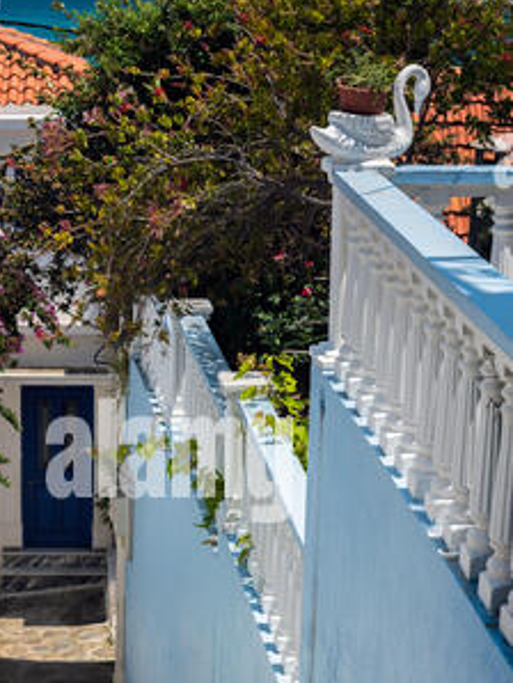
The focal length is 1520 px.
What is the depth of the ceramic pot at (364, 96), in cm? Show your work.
Endpoints: (336, 96), (385, 105)
True size ≈ 20.3 cm
Size in pixels = √((385 - 336)² + (105 - 96)²) = 50 px
Depth = focal length · true size / size in pixels = 1520 · 20.3 / 50 = 617.1 cm
